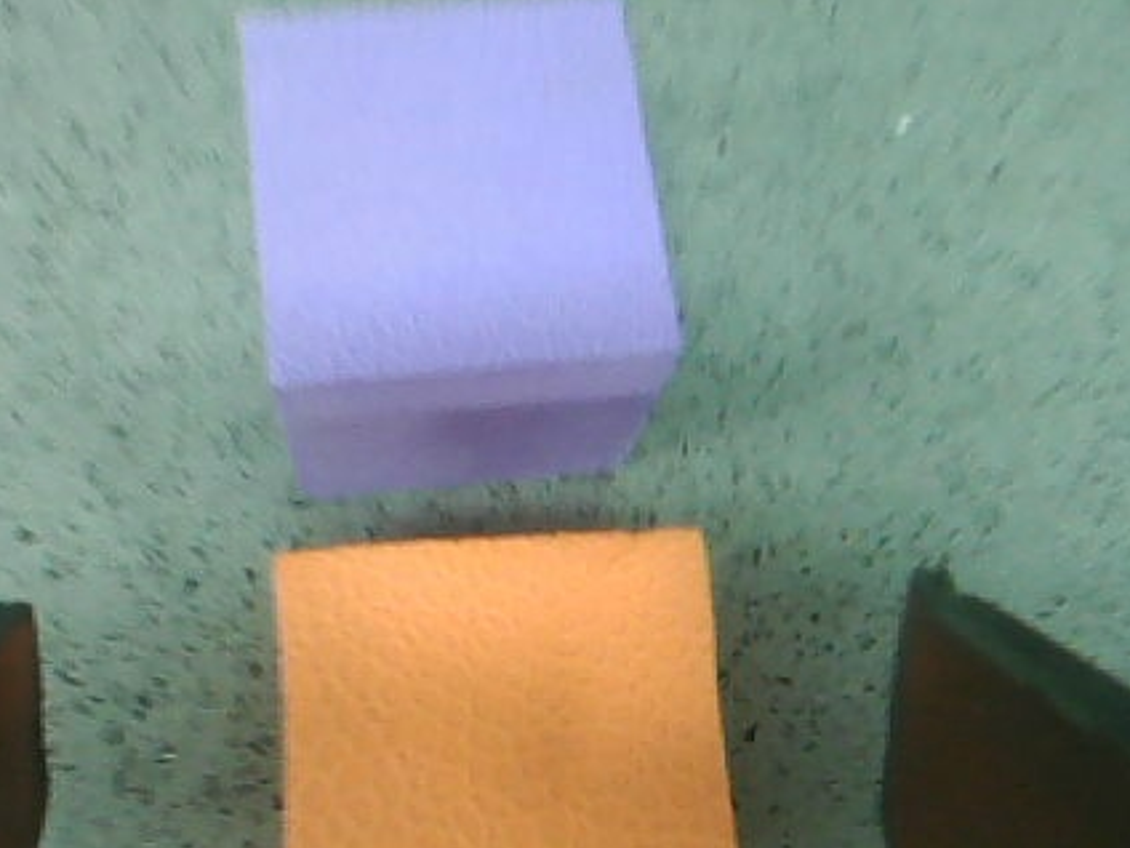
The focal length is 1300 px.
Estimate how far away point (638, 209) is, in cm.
19.5
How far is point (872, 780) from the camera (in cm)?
22.6
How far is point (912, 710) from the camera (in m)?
0.105
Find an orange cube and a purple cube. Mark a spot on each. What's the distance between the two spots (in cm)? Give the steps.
Orange cube: pixel (515, 830), depth ≈ 16.3 cm
Purple cube: pixel (473, 308), depth ≈ 18.9 cm
Difference in the image plane ≈ 6.7 cm
Depth difference = 18.9 - 16.3 = 2.6 cm
Straight-line distance = √(difference in the image plane² + depth difference²) = √(6.7² + 2.6²) = 7.2 cm
